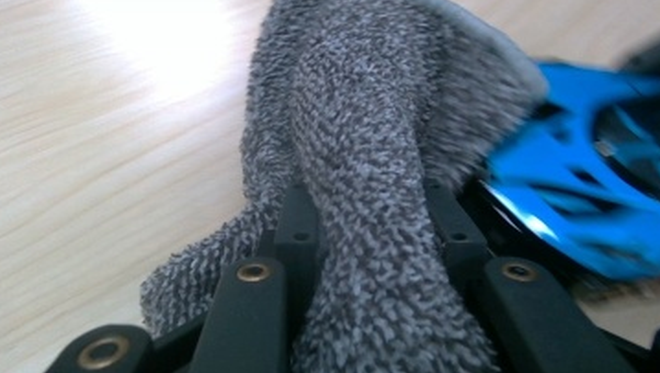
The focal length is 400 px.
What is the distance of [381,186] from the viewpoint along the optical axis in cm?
7.7

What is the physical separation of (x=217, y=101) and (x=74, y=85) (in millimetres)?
66

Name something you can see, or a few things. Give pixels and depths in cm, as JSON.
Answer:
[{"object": "car", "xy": [614, 184], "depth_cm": 9.5}, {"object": "grey terry cloth", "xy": [368, 136], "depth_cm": 8.3}]

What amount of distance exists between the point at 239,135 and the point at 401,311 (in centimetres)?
13.1

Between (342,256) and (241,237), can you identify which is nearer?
(342,256)

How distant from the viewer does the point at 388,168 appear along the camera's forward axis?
79 mm

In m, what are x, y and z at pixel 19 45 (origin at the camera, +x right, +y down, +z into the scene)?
(-0.151, -0.069, 0.190)

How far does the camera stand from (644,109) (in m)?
0.114

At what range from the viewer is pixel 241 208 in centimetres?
15.3

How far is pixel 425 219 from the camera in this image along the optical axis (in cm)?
7.7

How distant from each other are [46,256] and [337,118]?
0.115 meters

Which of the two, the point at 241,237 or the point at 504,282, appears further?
the point at 241,237

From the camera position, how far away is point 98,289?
5.12 inches

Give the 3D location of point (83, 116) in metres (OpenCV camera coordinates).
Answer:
(-0.106, -0.030, 0.170)

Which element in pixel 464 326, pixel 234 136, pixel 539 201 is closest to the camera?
pixel 464 326

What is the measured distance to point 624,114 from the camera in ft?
0.364

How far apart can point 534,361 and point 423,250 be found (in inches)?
0.96

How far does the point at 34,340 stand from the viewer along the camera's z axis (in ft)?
0.390
